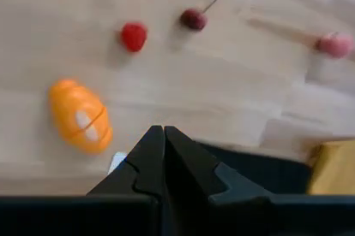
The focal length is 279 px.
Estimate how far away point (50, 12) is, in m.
0.239
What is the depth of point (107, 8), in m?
0.256
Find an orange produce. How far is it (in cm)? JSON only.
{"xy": [80, 114], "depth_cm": 22.4}
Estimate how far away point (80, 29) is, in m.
0.251
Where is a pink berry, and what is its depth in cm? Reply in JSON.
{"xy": [334, 45], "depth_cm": 34.3}
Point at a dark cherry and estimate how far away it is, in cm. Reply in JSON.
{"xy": [193, 19], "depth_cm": 26.6}
